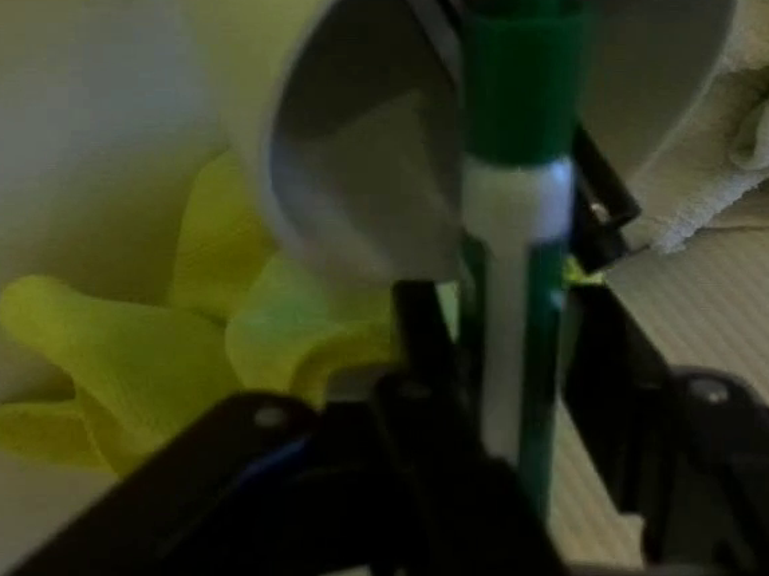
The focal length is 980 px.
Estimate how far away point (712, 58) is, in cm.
15.7
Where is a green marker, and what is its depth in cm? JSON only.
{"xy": [524, 35], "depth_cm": 12.8}
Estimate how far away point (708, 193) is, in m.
0.369
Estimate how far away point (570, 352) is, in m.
0.166
